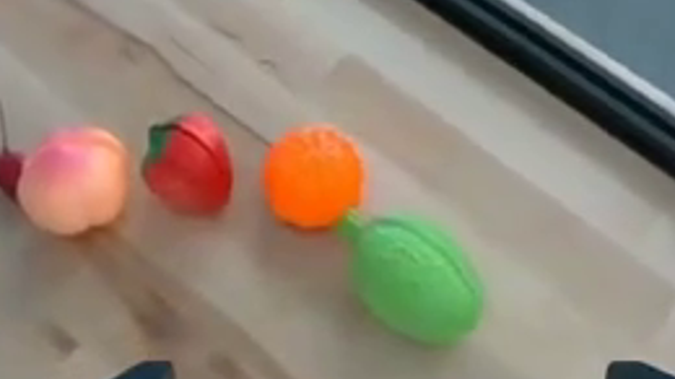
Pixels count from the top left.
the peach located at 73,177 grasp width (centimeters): 5.1
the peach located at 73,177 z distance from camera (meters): 0.404
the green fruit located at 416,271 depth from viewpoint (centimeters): 38.6
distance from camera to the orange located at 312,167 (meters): 0.414
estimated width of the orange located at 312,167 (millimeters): 47
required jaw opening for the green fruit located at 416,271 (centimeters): 5.9
